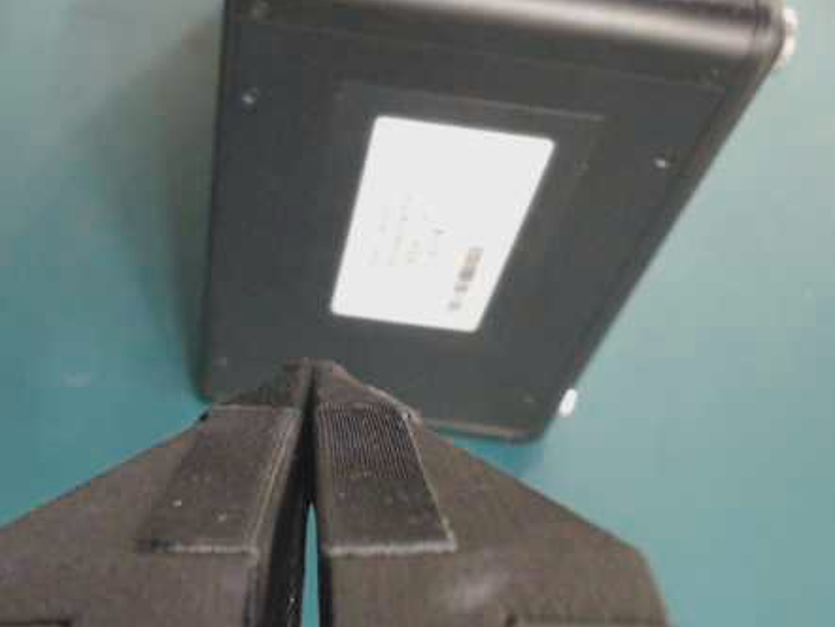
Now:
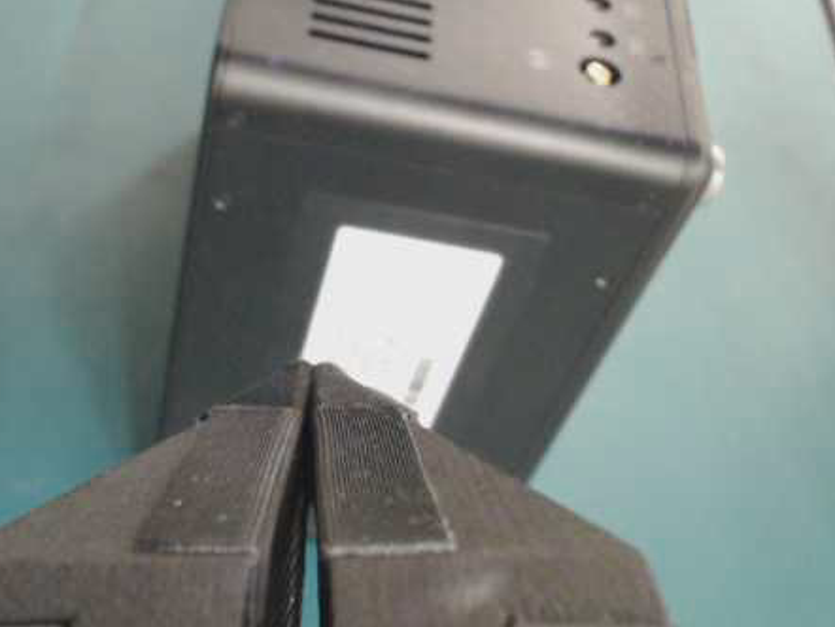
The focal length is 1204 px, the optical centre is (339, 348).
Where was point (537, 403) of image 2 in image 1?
[596, 288]
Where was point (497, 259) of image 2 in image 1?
[548, 144]
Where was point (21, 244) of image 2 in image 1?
[58, 128]
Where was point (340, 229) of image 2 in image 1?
[378, 119]
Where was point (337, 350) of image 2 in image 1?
[381, 244]
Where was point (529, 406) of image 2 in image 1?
[588, 292]
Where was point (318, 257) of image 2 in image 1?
[356, 149]
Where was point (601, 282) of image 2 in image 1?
[662, 162]
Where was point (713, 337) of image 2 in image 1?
[786, 191]
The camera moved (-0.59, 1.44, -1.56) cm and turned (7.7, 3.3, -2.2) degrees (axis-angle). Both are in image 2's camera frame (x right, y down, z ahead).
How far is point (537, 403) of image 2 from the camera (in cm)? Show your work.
Match in image 1: (596, 288)
Lens distortion: small
Without the rotation = (596, 288) rotated by (-7.7, -3.3, 2.2) degrees = (524, 458)
Disparity in y = 458 - 403 = 55 px
Pixels from centre = 458 - 348 = 110 px
Depth = (focal length * move down - pixels from centre * move ahead) / disparity = (1204 * 1.44 - 110 * (-1.56)) / 55 = (1733.76 - (-171.6)) / 55 = 1905.36 / 55 = 34.6 cm
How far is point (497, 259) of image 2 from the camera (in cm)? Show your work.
Match in image 1: (548, 144)
Lens distortion: small
Without the rotation = (548, 144) rotated by (-7.7, -3.3, 2.2) degrees = (479, 315)
Disparity in y = 315 - 259 = 56 px
Pixels from centre = 315 - 348 = -33 px
Depth = (focal length * move down - pixels from centre * move ahead) / disparity = (1204 * 1.44 - (-33) * (-1.56)) / 56 = (1733.76 - 51.48) / 56 = 1682.28 / 56 = 30.0 cm
